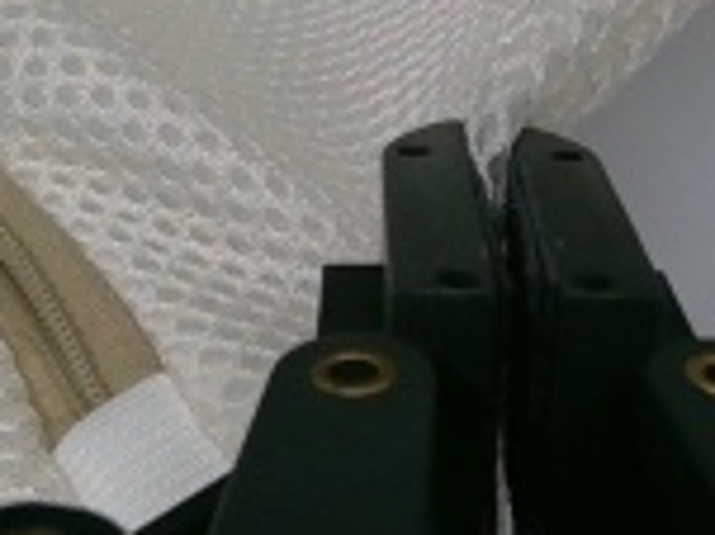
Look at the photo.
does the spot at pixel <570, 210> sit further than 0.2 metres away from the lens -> no
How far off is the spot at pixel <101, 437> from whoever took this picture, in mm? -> I'd estimate 101 millimetres.
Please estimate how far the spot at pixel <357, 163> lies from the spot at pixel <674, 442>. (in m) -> 0.096 metres or so.
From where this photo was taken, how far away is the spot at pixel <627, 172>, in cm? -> I'd say 16.7 centimetres.
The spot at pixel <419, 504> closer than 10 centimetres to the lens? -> yes
